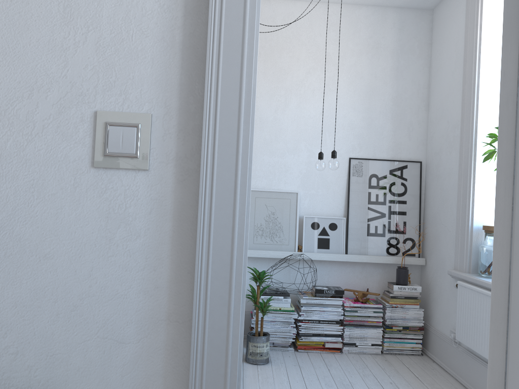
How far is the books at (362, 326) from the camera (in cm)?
368.7
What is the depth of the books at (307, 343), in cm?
364.8
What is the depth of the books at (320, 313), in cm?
368.4
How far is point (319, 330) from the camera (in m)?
3.646
